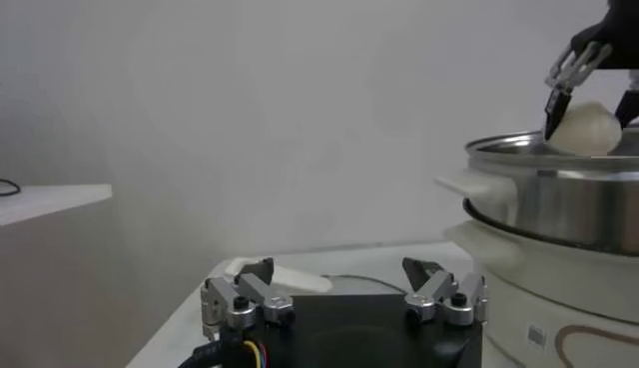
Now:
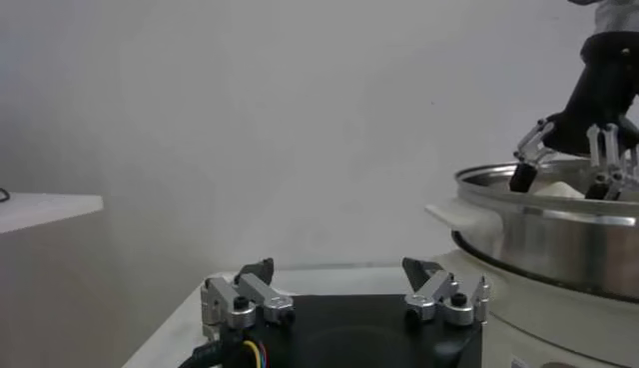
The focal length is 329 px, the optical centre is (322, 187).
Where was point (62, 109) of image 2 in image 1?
[64, 102]
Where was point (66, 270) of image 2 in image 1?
[78, 263]
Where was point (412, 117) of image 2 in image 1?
[417, 94]
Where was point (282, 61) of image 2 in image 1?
[282, 43]
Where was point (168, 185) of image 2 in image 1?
[173, 174]
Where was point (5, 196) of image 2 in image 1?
[16, 189]
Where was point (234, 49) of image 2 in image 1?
[233, 33]
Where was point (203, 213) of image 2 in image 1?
[210, 201]
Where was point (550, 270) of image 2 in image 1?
[567, 232]
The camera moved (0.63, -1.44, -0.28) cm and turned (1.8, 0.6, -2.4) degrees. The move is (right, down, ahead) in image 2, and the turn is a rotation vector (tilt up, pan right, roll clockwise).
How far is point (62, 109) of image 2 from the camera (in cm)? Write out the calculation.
In image 1: (64, 102)
Lens distortion: small
Without the rotation = (64, 102) rotated by (-1.8, -0.6, 2.4) degrees = (64, 102)
Disparity in y = 102 - 109 = -7 px, too small to triangulate
Depth ~ 66.1 cm
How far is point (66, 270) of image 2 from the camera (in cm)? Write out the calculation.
In image 1: (78, 263)
Lens distortion: small
Without the rotation = (78, 263) rotated by (-1.8, -0.6, 2.4) degrees = (68, 264)
Disparity in y = 264 - 270 = -6 px, too small to triangulate
Depth ~ 73.9 cm
